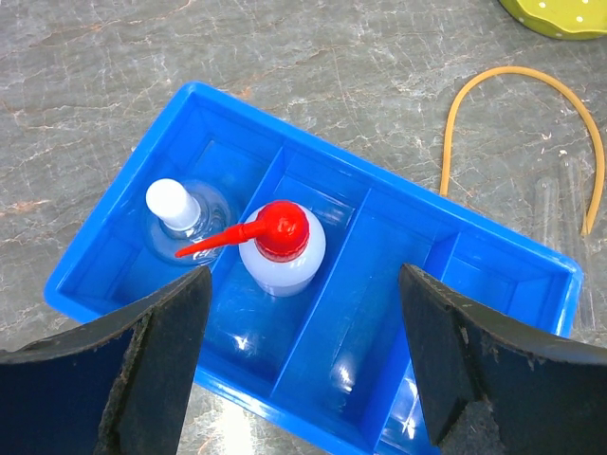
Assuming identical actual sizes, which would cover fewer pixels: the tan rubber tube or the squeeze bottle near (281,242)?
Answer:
the tan rubber tube
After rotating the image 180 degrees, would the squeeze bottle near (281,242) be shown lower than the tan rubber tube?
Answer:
no
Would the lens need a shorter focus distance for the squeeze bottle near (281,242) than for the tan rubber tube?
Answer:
yes
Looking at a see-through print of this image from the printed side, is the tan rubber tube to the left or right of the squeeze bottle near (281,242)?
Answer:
right
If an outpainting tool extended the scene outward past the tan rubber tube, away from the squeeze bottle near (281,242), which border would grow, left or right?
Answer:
right
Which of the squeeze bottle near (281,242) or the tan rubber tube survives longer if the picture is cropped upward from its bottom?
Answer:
the tan rubber tube
